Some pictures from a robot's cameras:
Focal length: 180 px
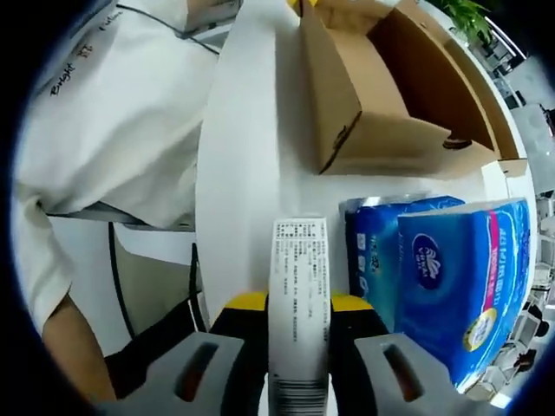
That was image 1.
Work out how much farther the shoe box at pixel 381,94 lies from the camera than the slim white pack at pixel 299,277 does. ~8.6 centimeters
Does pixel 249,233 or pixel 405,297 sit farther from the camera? pixel 249,233
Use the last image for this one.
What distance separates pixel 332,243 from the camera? ~15.1 centimeters
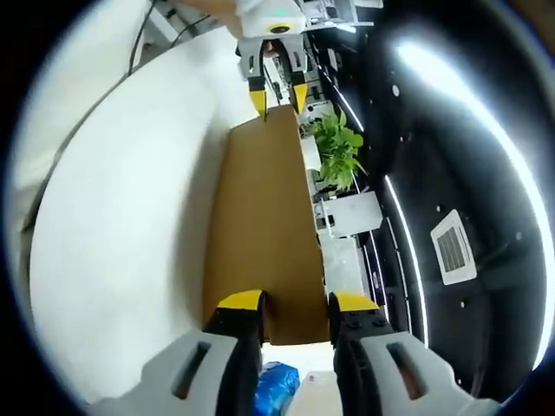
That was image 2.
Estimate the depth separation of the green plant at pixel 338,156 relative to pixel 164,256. ~63.5 centimeters
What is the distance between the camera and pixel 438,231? ~214.1 centimeters
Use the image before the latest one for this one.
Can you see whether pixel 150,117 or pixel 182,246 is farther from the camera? pixel 182,246
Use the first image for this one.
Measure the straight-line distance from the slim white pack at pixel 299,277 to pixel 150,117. ~23.1 centimeters
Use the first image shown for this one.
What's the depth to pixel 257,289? ~14.4 centimeters
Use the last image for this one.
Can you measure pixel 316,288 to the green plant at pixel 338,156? ~71.8 centimeters
